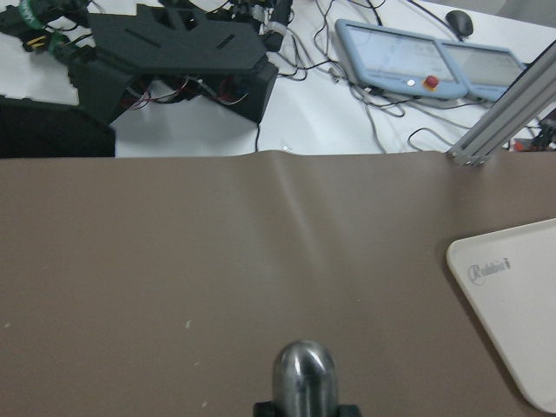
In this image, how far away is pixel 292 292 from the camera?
1.423 feet

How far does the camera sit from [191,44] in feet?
1.83

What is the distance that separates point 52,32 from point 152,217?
0.40 metres

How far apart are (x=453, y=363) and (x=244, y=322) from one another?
243 mm

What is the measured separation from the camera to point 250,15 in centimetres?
74.0

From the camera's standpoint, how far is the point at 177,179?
1.527 ft

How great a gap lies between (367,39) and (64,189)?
783 millimetres

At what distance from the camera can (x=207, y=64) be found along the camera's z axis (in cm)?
54.5

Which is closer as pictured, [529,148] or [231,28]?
[231,28]

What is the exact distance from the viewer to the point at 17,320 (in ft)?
1.10

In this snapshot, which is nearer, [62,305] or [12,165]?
[62,305]

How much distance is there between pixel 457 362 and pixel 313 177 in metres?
0.28

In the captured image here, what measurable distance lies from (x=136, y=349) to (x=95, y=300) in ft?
0.20

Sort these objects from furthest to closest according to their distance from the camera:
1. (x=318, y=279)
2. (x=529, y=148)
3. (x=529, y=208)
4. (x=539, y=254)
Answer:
(x=529, y=148) → (x=529, y=208) → (x=539, y=254) → (x=318, y=279)

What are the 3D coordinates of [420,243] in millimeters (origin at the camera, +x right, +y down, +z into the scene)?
(188, 43, 536)

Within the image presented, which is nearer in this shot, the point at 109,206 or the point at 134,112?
the point at 109,206

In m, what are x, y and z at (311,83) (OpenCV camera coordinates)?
(0.068, -0.261, 0.828)

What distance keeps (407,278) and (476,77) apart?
2.547ft

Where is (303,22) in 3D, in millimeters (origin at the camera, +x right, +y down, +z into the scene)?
(59, -444, 950)

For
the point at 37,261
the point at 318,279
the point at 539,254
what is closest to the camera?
the point at 37,261

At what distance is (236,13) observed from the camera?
74.1 centimetres

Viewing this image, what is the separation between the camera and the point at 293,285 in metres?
0.44

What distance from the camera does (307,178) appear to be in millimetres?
534
